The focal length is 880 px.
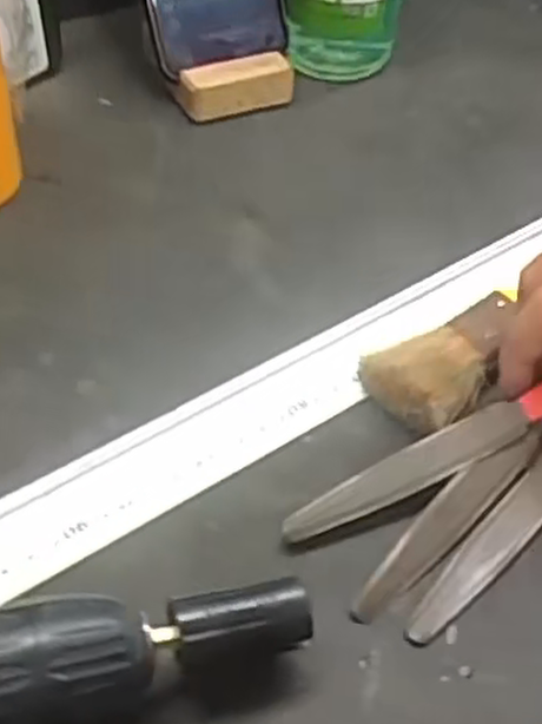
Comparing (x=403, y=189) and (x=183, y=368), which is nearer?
(x=183, y=368)

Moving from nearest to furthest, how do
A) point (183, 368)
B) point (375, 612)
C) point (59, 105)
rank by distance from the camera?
point (375, 612)
point (183, 368)
point (59, 105)

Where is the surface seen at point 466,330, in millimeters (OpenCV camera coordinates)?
(79, -12, 368)

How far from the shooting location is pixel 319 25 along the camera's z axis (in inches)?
19.84

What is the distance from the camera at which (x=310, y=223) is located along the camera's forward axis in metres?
0.431

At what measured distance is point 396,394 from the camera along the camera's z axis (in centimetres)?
34.6

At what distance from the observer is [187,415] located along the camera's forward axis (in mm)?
344

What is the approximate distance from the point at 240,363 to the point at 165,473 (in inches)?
2.52

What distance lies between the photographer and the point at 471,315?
375 mm

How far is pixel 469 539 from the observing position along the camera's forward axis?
316 millimetres

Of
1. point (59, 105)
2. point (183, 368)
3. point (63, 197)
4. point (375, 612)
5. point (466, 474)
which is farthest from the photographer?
point (59, 105)

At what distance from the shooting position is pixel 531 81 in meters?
0.529

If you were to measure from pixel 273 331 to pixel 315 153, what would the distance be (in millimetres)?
136

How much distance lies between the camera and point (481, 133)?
19.30 inches

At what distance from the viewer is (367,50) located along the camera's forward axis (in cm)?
52.9

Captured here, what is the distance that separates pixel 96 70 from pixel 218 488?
28.8cm

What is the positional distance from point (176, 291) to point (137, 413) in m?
0.071

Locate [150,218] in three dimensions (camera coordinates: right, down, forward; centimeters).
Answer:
(-5.8, -6.7, 42.5)

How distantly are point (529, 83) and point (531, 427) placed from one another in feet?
0.877

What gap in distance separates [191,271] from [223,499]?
12.2 centimetres

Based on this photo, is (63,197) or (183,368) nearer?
(183,368)

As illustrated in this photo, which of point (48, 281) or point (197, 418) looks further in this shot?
point (48, 281)

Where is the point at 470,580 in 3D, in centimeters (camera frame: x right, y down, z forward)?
(7.0, 7.7, 30.8)
